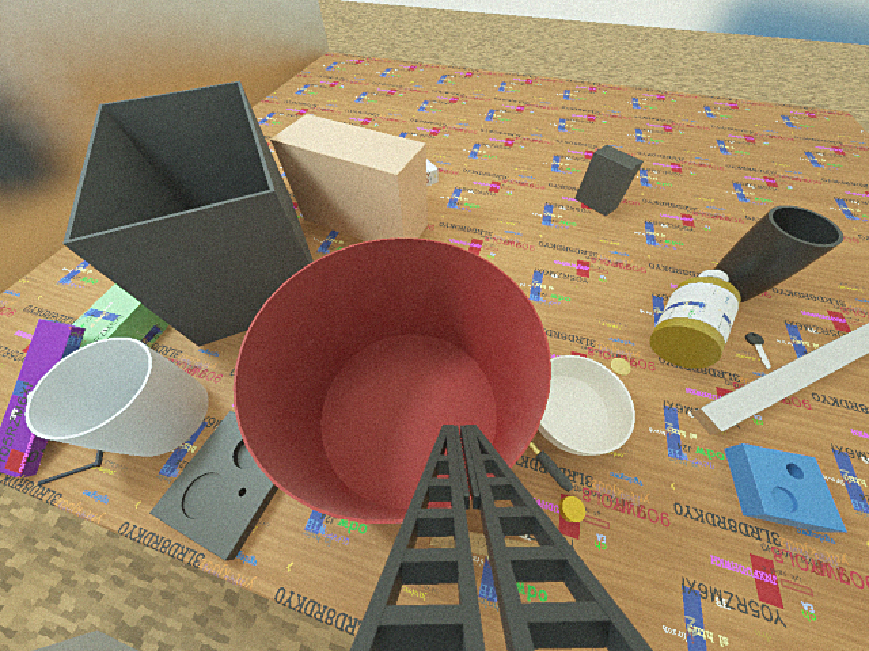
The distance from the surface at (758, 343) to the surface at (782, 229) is 0.147 meters.
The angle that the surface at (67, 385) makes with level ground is 90°.
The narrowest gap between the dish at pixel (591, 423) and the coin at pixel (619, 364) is 0.036 meters.
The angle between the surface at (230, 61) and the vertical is 0°.
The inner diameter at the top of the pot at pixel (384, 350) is 0.213 meters.
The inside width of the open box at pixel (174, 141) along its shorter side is 0.157 meters.
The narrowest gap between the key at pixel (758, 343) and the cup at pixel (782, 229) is 0.050 meters.
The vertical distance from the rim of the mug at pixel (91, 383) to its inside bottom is 0.087 meters.
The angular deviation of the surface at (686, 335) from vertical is 0°.
